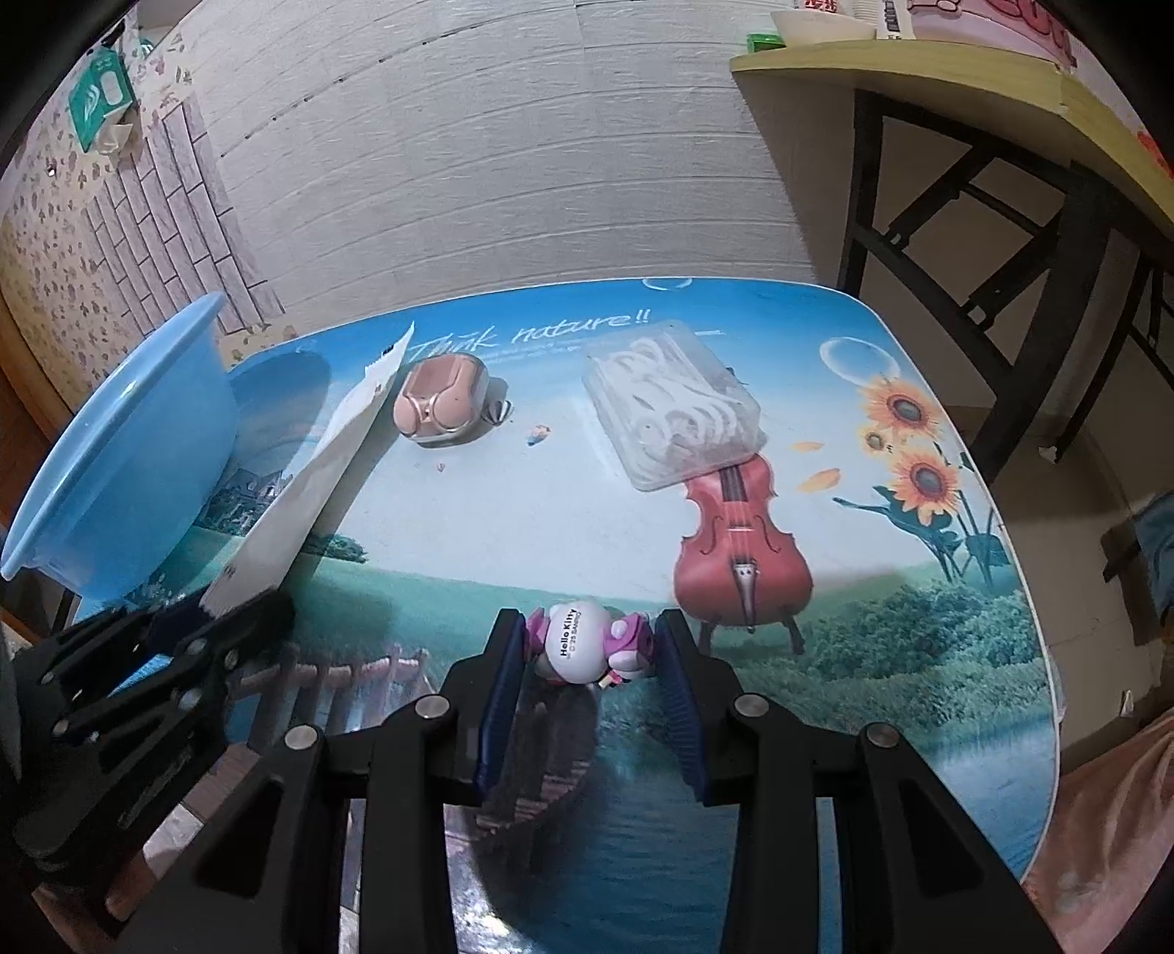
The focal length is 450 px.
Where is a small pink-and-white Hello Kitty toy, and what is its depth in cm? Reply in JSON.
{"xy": [577, 643], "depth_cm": 10.9}
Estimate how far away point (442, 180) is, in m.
0.558
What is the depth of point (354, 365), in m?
0.274
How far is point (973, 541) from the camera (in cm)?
12.9
